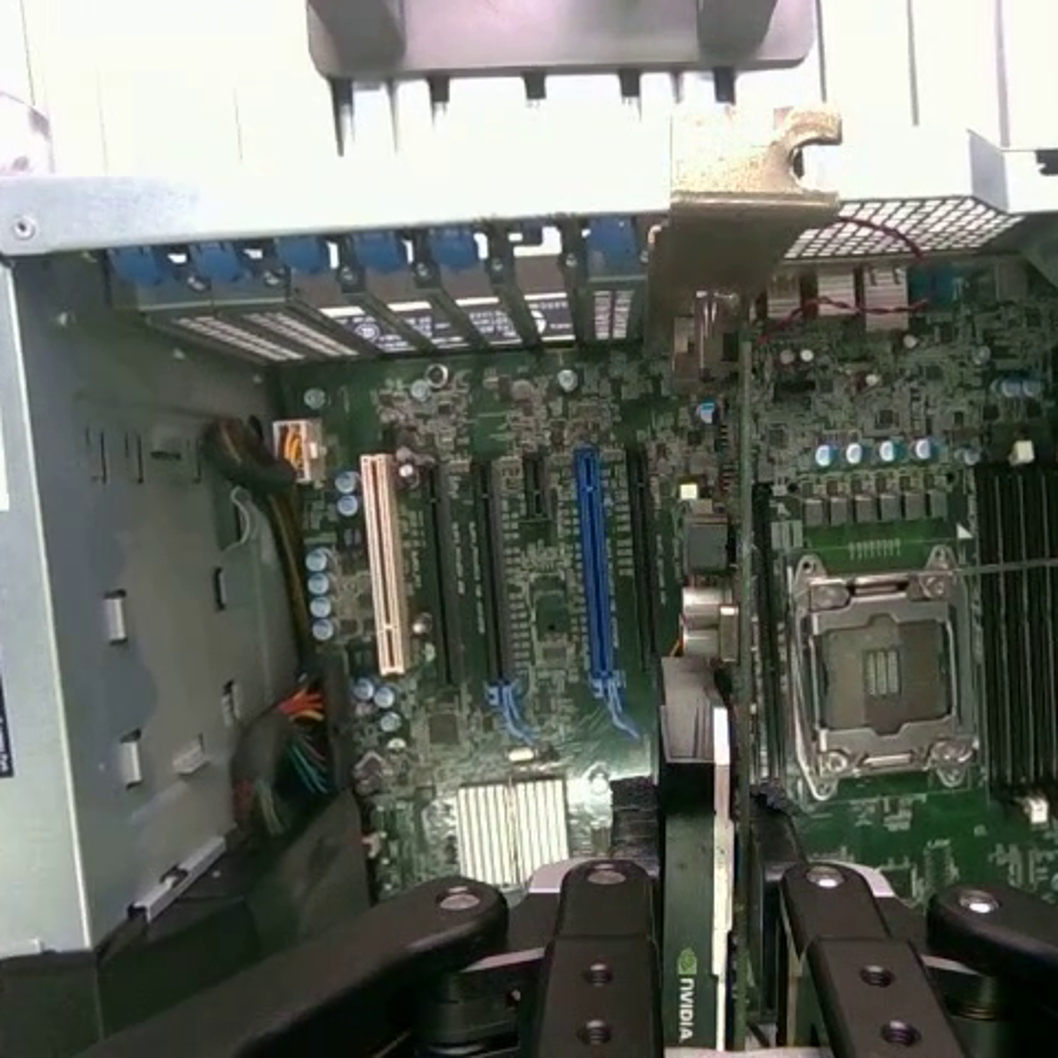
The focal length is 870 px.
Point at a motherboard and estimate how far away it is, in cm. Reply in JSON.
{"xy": [536, 527], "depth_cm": 35.0}
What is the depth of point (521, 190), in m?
0.197
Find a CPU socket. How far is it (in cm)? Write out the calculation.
Position in the image: (878, 640)
Edge pixels: (874, 574), (886, 772)
Size in the image = √((886 − 874)² + (772 − 574)²) = 198 px
Actual size ≈ 8.3 cm
Depth = focal length × actual size ÷ size in the image = 870 × 8.3 ÷ 198 = 36.5 cm
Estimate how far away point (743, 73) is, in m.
0.365
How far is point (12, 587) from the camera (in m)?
0.199
